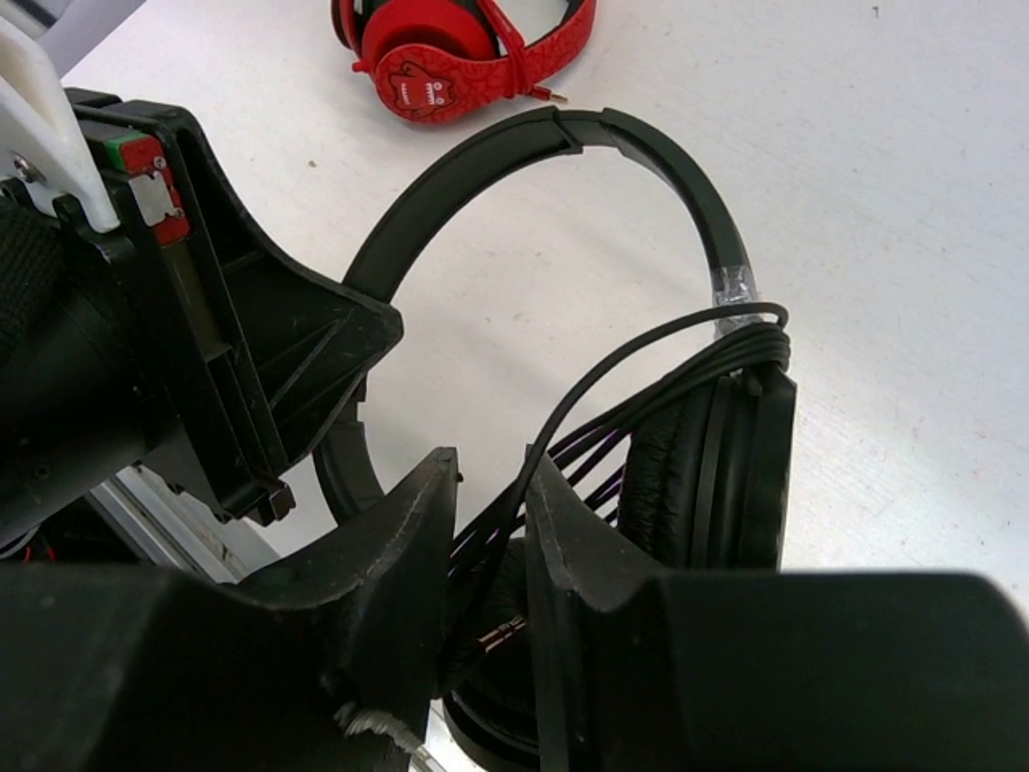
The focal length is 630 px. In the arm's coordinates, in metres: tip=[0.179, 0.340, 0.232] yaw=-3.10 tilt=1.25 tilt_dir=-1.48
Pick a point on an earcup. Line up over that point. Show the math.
Earcup: pixel (730, 467)
Going straight down, the gripper lands at: (563, 562)
Offset right in the image ≈ 0.054 m
Offset up in the image ≈ -0.003 m
Image right, in the arm's axes = (cos(yaw), sin(yaw)) = (cos(-3.10), sin(-3.10)) = (-0.999, -0.042)
Image up, in the arm's axes = (-sin(yaw), cos(yaw)) = (0.042, -0.999)
Move = offset right × image right + offset up × image up = 0.054 × (-0.999, -0.042) + (-0.003) × (0.042, -0.999) = (-0.054, 0.001) m
Goal = tip + move = (0.179, 0.340) + (-0.054, 0.001) = (0.125, 0.341) m
Distance to move = √((-0.054)² + 0.001²) = 0.054 m
Already lined up (within 0.02 m)? 0.054 ≥ 0.02, so no
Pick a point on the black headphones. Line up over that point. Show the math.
Black headphones: pixel (483, 161)
Going straight down, the gripper lands at: (563, 562)
Offset right in the image ≈ -0.007 m
Offset up in the image ≈ 0.104 m
Image right, in the arm's axes = (cos(yaw), sin(yaw)) = (cos(-3.10), sin(-3.10)) = (-0.999, -0.042)
Image up, in the arm's axes = (-sin(yaw), cos(yaw)) = (0.042, -0.999)
Move = offset right × image right + offset up × image up = -0.007 × (-0.999, -0.042) + 0.104 × (0.042, -0.999) = (0.011, -0.104) m
Goal = tip + move = (0.179, 0.340) + (0.011, -0.104) = (0.190, 0.236) m
Distance to move = √(0.011² + (-0.104)²) = 0.105 m
Already lined up (within 0.02 m)? 0.105 ≥ 0.02, so no
